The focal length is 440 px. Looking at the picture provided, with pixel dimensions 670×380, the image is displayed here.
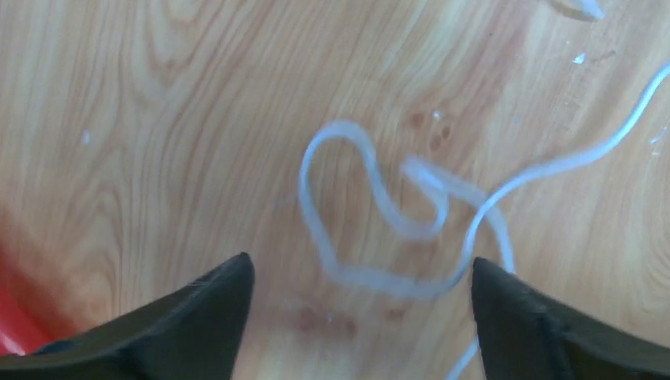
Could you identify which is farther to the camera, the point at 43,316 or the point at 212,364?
the point at 43,316

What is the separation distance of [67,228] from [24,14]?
0.082 meters

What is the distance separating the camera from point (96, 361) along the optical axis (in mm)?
64

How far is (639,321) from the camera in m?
0.162

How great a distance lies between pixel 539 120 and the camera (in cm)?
15.1

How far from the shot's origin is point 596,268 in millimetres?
160

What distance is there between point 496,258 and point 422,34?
8.7 centimetres

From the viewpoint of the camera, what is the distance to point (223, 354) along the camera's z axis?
0.385 feet

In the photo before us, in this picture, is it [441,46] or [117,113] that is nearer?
[441,46]

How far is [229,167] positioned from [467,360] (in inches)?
4.93

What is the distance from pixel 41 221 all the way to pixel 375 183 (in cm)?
14.1

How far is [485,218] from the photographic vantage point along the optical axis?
162mm

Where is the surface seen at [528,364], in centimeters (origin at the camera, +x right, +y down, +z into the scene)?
(4.3, 3.9, 9.2)

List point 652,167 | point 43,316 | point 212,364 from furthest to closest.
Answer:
point 43,316, point 652,167, point 212,364

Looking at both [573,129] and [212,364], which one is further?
[573,129]

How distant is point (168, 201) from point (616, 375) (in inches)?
6.38

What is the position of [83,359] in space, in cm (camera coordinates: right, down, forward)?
(-3.7, 2.5, 6.5)

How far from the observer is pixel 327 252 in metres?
0.174

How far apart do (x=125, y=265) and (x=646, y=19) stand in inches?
8.50

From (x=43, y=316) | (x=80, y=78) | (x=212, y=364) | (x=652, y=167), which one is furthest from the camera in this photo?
(x=43, y=316)

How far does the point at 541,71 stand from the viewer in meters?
0.148

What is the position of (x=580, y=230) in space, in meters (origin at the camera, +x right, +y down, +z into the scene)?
(0.093, 0.015, 0.158)

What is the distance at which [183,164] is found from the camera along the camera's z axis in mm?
174
